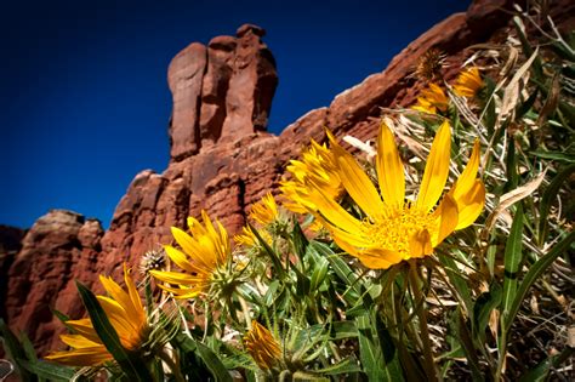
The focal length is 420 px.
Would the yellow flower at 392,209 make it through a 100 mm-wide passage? Yes.
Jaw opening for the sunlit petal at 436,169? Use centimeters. 1.0 cm.
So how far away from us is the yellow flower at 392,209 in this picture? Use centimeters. 20.0 cm.
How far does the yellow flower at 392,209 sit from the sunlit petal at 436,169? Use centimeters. 2.8 cm.
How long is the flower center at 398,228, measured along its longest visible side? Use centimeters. 3.3 cm.
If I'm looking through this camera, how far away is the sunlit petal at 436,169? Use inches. 7.2 in.
